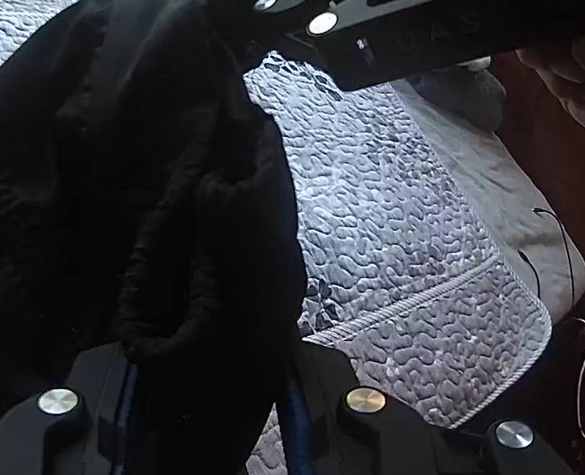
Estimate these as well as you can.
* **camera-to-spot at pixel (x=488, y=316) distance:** 67.7 cm
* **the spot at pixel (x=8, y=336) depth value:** 11.3 cm
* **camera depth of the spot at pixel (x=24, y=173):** 12.0 cm
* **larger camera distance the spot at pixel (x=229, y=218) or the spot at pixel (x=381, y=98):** the spot at pixel (x=381, y=98)
